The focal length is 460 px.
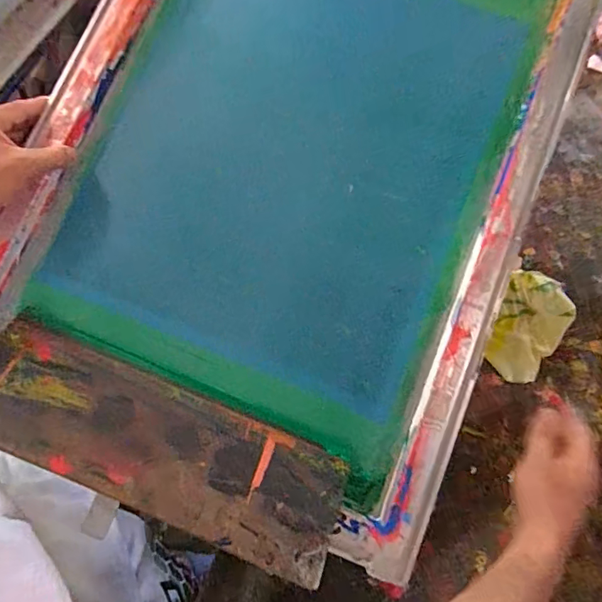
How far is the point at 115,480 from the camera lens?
40.6cm

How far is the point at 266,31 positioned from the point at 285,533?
57.0 cm

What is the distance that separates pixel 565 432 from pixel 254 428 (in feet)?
1.026

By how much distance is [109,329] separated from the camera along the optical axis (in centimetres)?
48.7

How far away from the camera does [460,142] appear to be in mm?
539

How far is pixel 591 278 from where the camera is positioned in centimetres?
62.0

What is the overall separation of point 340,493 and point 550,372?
1.039 ft

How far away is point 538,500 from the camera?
1.365 feet

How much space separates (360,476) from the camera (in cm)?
46.7

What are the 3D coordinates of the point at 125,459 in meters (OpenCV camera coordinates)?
(-0.159, 0.143, 0.418)

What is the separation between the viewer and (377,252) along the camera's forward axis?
0.530 meters

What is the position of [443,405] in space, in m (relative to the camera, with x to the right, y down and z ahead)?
(0.142, 0.104, 0.458)

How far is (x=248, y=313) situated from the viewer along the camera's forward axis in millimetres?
517

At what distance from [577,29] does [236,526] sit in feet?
2.052

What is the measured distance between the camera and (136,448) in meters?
0.425

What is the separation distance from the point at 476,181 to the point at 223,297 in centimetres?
31.7

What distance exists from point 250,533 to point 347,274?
0.284 metres

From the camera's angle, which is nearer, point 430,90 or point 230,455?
point 230,455

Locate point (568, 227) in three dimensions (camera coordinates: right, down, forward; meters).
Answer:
(0.373, -0.102, 0.642)

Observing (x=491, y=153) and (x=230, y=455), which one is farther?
(x=491, y=153)

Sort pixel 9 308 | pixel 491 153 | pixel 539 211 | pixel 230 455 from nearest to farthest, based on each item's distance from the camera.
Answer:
1. pixel 230 455
2. pixel 9 308
3. pixel 491 153
4. pixel 539 211

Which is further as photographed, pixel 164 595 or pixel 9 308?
pixel 164 595

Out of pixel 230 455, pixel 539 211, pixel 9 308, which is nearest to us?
pixel 230 455
